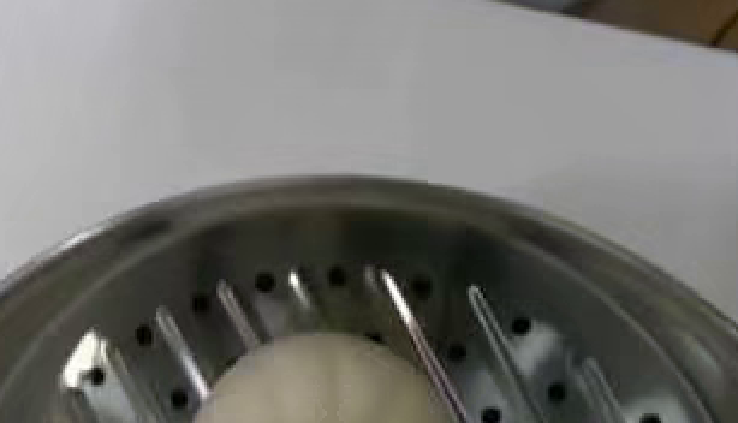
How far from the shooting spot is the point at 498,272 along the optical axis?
0.853 feet

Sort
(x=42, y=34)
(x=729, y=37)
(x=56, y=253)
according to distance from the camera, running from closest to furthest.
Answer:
1. (x=56, y=253)
2. (x=42, y=34)
3. (x=729, y=37)

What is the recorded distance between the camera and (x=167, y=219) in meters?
0.193

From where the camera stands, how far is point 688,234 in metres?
0.411

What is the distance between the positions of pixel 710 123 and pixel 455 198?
0.865 ft

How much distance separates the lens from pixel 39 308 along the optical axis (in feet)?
0.715

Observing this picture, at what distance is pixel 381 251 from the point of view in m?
0.258

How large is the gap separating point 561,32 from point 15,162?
0.946ft

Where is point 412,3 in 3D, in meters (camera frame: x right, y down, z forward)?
(0.020, -0.103, 0.409)

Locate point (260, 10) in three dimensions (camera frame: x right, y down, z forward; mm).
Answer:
(-57, -101, 408)

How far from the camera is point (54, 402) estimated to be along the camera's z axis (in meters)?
0.259

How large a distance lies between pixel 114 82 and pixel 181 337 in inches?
7.72

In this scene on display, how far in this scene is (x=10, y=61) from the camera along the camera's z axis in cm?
40.5

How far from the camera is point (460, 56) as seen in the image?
41.0cm

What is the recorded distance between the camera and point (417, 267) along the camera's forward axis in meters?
0.260

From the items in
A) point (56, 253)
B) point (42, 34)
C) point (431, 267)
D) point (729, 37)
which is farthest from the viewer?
point (729, 37)

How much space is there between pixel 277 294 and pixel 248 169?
0.158 meters

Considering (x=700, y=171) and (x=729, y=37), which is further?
(x=729, y=37)

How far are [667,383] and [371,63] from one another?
21.9 cm

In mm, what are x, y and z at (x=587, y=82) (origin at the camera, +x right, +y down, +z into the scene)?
(106, -62, 410)

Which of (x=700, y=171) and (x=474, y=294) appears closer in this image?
(x=474, y=294)

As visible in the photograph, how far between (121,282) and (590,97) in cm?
25.8

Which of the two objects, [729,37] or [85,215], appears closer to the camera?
[85,215]
